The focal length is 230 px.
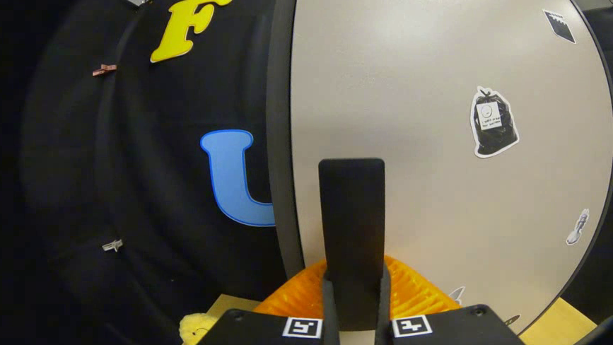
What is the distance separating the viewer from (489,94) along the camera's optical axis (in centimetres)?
12.0

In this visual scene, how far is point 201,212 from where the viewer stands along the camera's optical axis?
680 millimetres

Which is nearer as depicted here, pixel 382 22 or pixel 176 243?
pixel 382 22

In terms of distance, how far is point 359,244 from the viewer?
0.369ft

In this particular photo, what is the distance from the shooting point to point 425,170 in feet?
0.47

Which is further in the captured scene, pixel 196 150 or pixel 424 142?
pixel 196 150

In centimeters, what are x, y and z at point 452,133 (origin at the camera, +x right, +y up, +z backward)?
(9.8, 3.0, -13.3)

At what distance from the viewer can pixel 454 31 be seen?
11.5cm

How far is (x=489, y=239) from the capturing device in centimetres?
14.2

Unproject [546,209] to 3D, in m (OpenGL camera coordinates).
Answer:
(0.216, -0.046, -0.125)

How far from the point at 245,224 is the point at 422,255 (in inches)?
23.36

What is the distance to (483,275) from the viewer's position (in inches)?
5.86

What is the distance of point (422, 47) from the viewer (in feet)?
0.41

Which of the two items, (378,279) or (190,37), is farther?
(190,37)

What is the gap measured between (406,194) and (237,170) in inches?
22.29

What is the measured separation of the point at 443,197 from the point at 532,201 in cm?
9.8

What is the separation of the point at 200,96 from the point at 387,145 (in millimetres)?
687

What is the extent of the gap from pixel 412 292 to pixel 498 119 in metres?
0.15

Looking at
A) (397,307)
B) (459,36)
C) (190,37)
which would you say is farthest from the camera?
(190,37)

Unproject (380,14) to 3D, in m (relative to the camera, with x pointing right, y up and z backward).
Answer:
(0.045, 0.131, -0.124)

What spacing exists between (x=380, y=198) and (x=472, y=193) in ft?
0.30

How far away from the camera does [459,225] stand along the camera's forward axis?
14.5 cm

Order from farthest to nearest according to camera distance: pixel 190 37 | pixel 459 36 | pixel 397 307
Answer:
pixel 190 37 → pixel 459 36 → pixel 397 307
